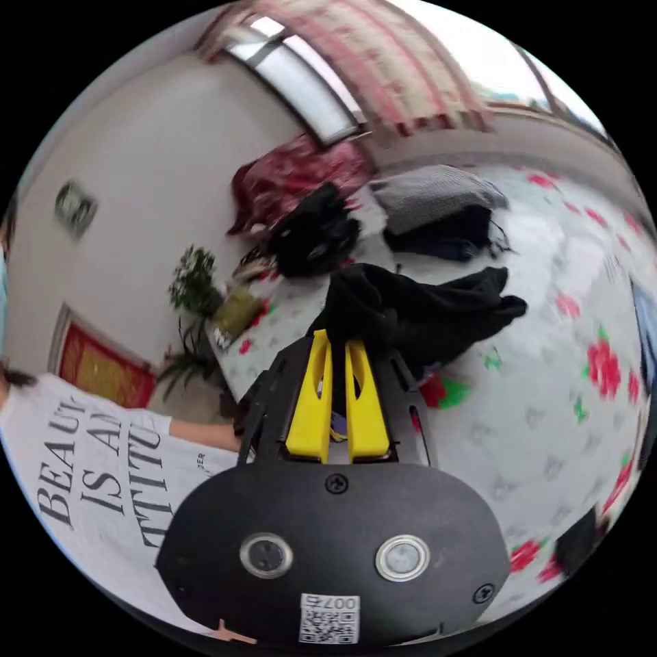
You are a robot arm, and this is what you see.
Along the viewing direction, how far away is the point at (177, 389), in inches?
approximately 58.6 in
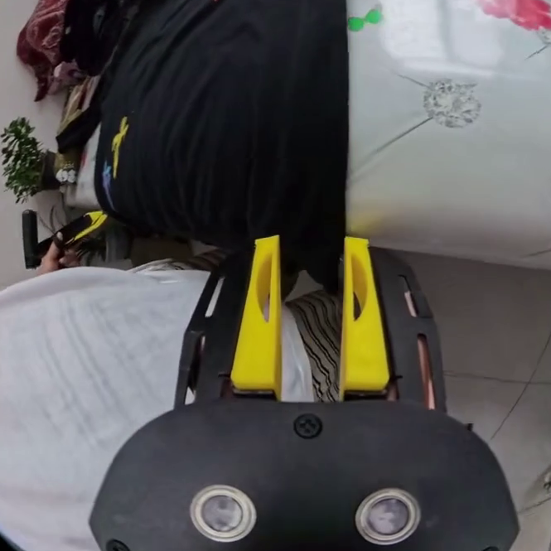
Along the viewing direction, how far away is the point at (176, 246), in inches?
approximately 65.3 in
